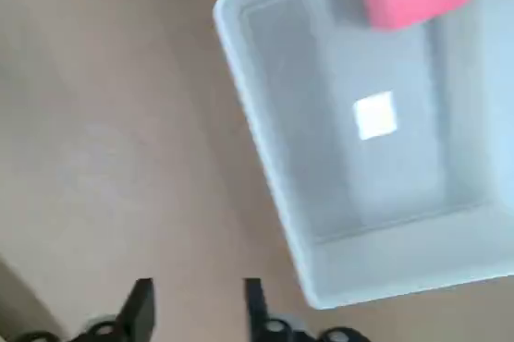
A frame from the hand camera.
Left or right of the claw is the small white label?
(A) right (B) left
(A) right

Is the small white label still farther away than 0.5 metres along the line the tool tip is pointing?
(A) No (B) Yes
(A) No

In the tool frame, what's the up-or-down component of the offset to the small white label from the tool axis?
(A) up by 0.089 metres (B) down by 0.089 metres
(A) up by 0.089 metres

